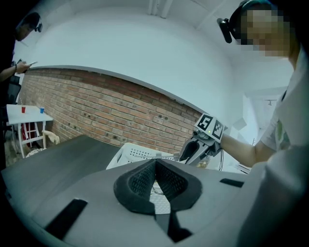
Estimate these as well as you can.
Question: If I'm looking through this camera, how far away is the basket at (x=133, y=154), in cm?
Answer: 38.3 cm.

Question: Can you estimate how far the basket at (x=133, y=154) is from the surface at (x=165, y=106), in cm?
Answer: 59.5 cm.

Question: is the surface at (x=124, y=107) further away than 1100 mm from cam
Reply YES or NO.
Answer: NO.

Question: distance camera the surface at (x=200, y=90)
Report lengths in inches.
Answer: 28.3 in.

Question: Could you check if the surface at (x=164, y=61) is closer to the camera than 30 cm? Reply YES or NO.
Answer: NO.

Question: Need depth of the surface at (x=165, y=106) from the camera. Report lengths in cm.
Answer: 78.2 cm.

